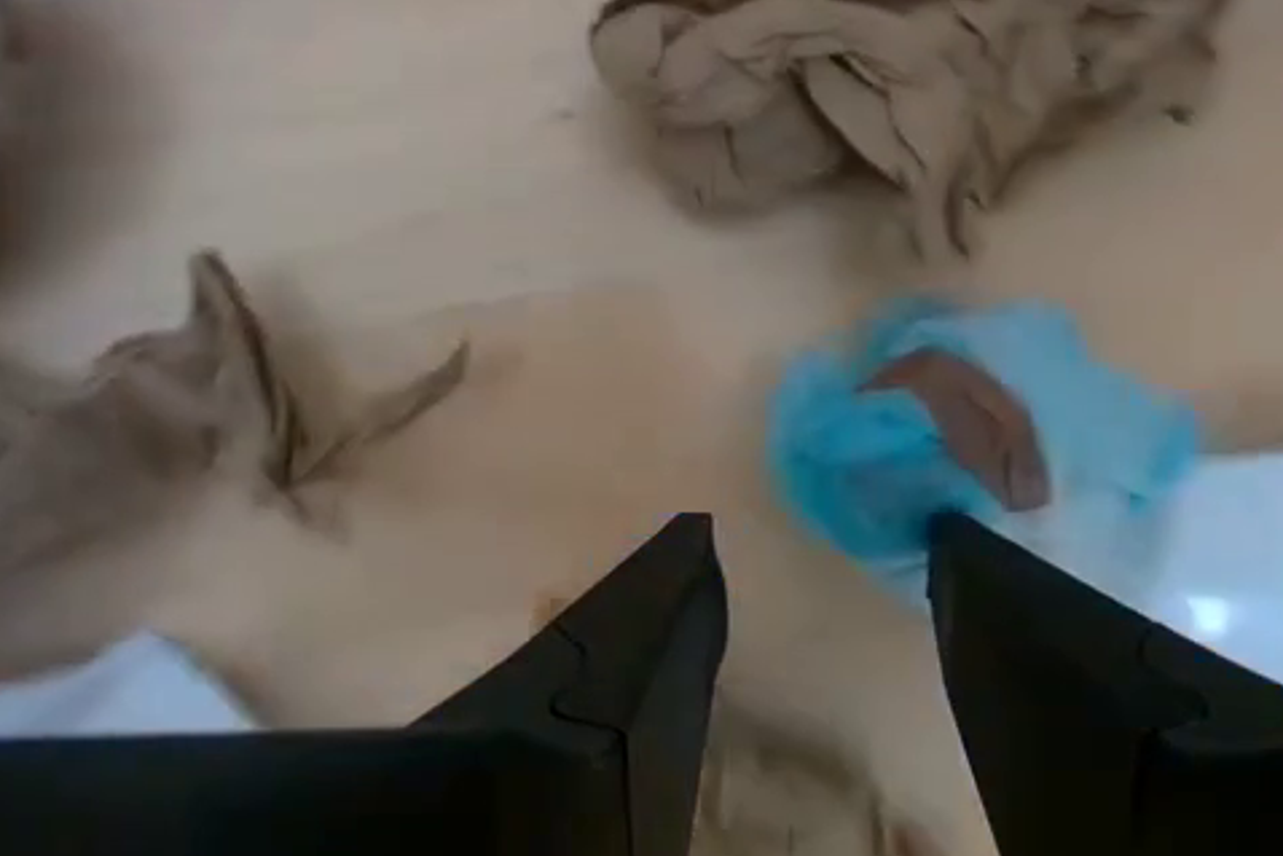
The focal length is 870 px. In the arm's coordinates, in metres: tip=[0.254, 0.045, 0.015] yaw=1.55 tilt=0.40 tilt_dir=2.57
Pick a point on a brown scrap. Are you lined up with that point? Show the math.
Brown scrap: at (975, 436)
Spot straight below the gripper: (781, 524)
Gap right in the image ≈ 0.020 m
Gap up in the image ≈ 0.014 m
Image right, in the arm's axes = (cos(yaw), sin(yaw)) = (cos(1.55), sin(1.55)) = (0.021, 1.000)
Image up, in the arm's axes = (-sin(yaw), cos(yaw)) = (-1.000, 0.021)
Move = gap right × image right + gap up × image up = 0.020 × (0.021, 1.000) + 0.014 × (-1.000, 0.021) = (-0.014, 0.020) m
New position = tip + move = (0.254, 0.045) + (-0.014, 0.020) = (0.240, 0.065) m
Length of the move = √((-0.014)² + 0.020²) = 0.024 m
Lined up (within 0.02 m)? 0.024 ≥ 0.02, so no
